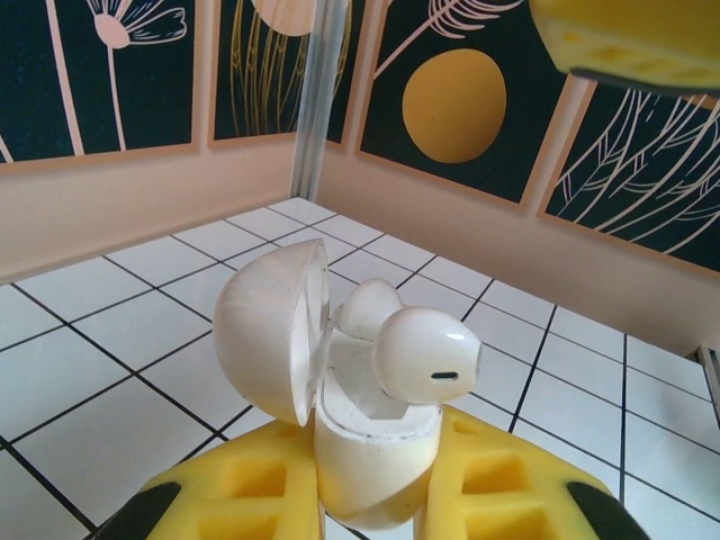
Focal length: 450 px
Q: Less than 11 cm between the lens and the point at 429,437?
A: yes
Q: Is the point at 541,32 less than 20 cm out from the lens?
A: yes
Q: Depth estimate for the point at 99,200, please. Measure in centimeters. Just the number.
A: 55.9
